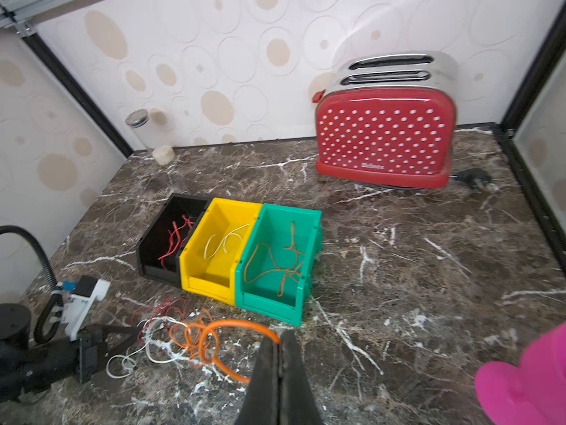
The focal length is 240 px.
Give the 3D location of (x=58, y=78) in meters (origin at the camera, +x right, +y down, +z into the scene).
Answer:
(-0.670, -0.374, 0.693)

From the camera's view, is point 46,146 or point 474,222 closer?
point 474,222

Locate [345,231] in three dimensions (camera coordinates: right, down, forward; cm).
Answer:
(12.7, 3.7, 49.1)

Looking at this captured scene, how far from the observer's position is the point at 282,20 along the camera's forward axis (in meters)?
0.53

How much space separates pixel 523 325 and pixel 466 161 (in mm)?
318

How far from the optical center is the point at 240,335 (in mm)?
417

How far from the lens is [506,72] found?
20.57 inches

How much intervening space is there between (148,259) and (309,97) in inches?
21.68

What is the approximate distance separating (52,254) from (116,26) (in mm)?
627

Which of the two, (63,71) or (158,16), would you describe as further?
(63,71)

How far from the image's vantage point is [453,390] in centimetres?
32.0

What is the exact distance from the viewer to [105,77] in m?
0.71

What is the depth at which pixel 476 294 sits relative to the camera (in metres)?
0.38

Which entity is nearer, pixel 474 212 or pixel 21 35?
pixel 474 212

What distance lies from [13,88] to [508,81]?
1.22 meters

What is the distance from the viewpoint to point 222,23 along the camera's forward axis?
55.6cm

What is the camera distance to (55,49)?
2.199 feet
